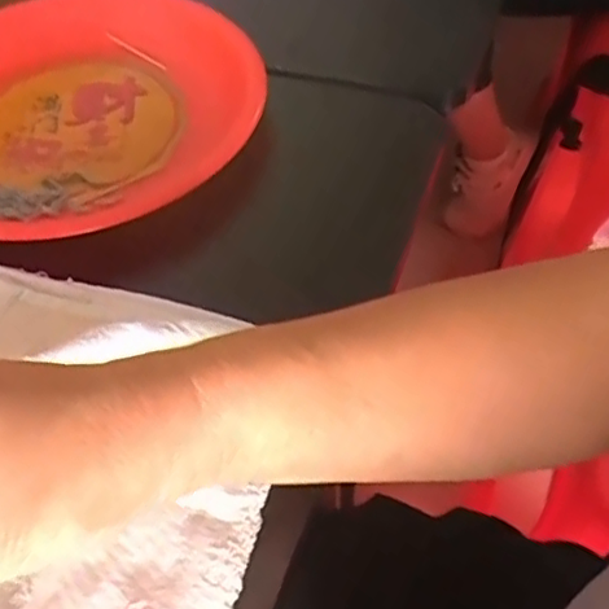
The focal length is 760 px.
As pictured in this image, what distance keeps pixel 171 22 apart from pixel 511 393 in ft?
1.148

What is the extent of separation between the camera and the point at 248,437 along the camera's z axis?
0.228m

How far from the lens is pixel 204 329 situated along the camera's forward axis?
35.4 cm

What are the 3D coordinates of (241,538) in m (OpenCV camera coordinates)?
(-0.024, 0.090, 0.295)

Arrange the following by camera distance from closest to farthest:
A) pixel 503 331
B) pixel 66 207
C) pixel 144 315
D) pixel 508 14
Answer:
pixel 503 331, pixel 144 315, pixel 66 207, pixel 508 14

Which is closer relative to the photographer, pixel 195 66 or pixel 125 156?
pixel 125 156

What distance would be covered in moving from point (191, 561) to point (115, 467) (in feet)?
0.338

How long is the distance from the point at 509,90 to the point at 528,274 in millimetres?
1082

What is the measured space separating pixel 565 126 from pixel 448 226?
396 millimetres

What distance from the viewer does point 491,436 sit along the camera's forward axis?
283 millimetres

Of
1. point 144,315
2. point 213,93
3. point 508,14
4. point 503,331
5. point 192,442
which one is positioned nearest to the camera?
point 192,442

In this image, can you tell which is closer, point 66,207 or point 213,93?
point 66,207

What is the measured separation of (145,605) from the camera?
0.909 feet

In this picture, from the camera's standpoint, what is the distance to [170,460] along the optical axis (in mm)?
209

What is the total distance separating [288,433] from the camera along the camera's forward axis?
23.6cm

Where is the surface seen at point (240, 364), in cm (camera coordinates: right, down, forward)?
(-1.9, 1.8, 22.9)

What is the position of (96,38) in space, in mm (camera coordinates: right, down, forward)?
(-141, -180, 507)

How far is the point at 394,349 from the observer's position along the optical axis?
0.860 feet

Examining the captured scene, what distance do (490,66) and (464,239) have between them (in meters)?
0.325

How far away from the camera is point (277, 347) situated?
0.237m

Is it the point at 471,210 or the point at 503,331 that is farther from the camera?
the point at 471,210

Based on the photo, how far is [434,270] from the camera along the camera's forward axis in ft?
4.750

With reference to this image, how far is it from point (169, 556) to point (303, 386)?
10.0cm
